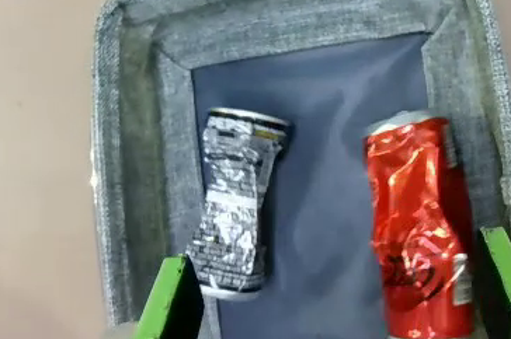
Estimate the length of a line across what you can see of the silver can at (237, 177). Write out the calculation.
Physical size: about 11.0 cm
Edge pixels: (219, 297), (248, 111)
Apparent size = sqrt((248 - 219)^2 + (297 - 111)^2) = 188 px
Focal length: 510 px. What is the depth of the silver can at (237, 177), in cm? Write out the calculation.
Depth = focal length * physical size / apparent size = 510 * 11.0 / 188 = 29.8 cm
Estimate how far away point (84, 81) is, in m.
0.390
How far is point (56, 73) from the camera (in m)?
0.399
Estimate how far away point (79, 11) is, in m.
0.402
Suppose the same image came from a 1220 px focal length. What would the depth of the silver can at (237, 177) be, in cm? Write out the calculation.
Depth = focal length * physical size / apparent size = 1220 * 11.0 / 188 = 71.4 cm
